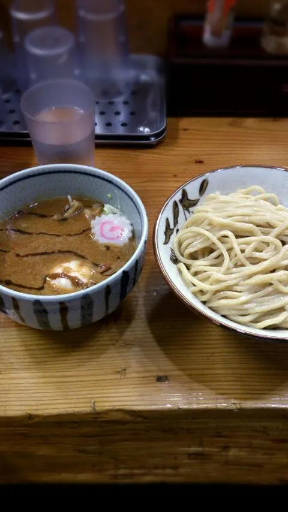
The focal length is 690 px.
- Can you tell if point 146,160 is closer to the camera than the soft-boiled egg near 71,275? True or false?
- False
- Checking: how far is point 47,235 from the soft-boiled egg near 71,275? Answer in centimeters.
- Looks like 6.5 cm.
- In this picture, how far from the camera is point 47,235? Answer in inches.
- Close to 29.4 in.
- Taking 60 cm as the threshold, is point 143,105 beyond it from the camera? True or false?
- True
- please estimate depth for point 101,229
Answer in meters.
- About 0.746 m.
